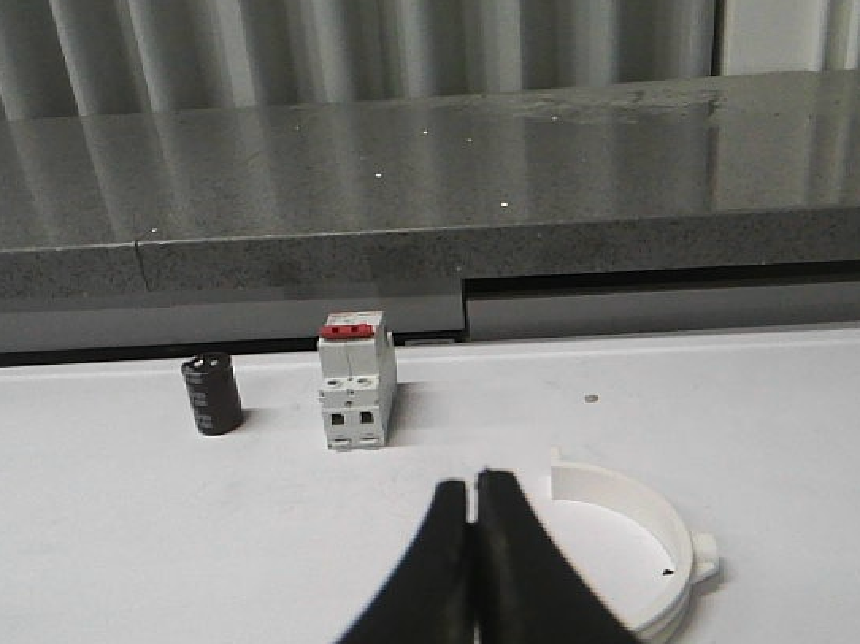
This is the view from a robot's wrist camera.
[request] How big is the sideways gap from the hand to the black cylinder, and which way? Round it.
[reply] 17 cm left
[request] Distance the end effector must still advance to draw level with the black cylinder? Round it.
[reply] roughly 35 cm
